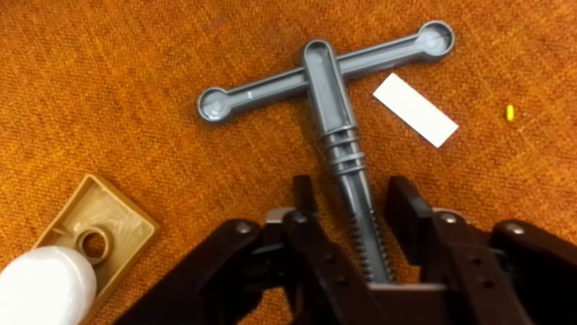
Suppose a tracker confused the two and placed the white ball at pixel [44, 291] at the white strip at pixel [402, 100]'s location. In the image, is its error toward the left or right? right
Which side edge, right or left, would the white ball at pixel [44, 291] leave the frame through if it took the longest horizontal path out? right
